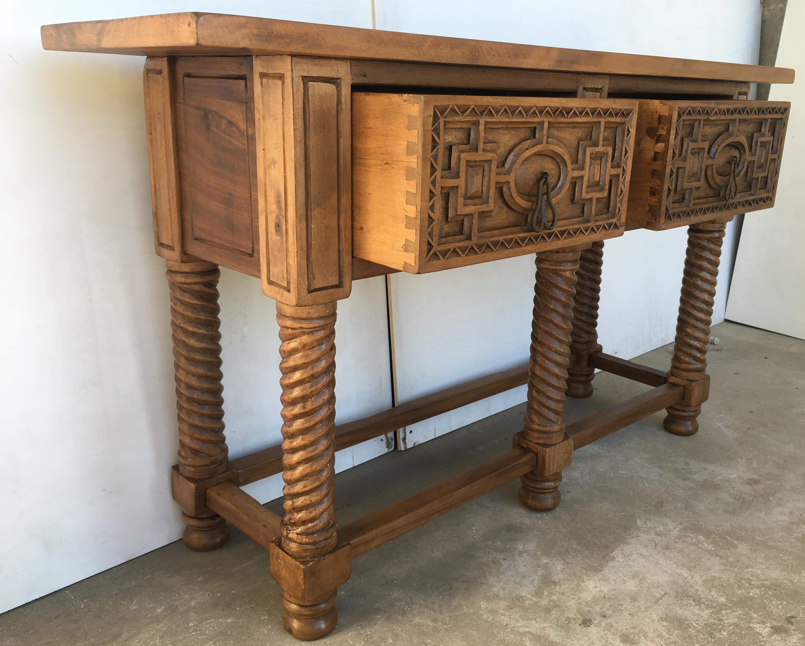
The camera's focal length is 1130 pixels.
Input: Work out whether the turned bun foot near (310, 619) or point (537, 500) is the more distant one.
Output: point (537, 500)
Input: What's the range from the camera to the spiral turned leg near (308, 454) (meters)? Number only.
Output: 1.48
Input: At what distance from the camera does the leg block joint near (311, 573) appear (meters)? Number only.
Output: 1.50
Input: What depth would a depth sensor at the camera report for point (462, 124) (meters)? Number only.
Output: 1.36
Input: Find the distance between point (394, 245) and the camera. Measure in meters. Number only.
Output: 1.37
Input: Where along the depth axis is point (411, 252), counting from the camera (meters)? Number only.
Output: 1.35
Input: The spiral turned leg near (308, 454) and point (394, 245): distance (meters)? Number only.
Output: 0.31
Input: Tell me the distance between the turned bun foot near (310, 619) and the leg block joint near (311, 573). Measure in meters. Number only.
Output: 0.08
